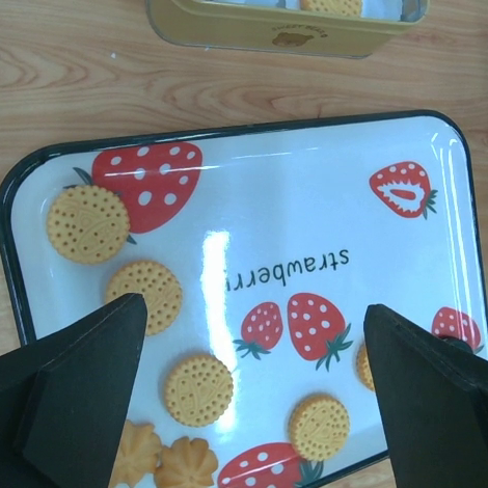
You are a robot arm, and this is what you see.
[request] Which border of the image, left or right, is nearer to the golden cookie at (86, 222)?
[reply] left
[request] Shifting the gripper to the camera's right: is that moving closer to the golden cookie?
[reply] no
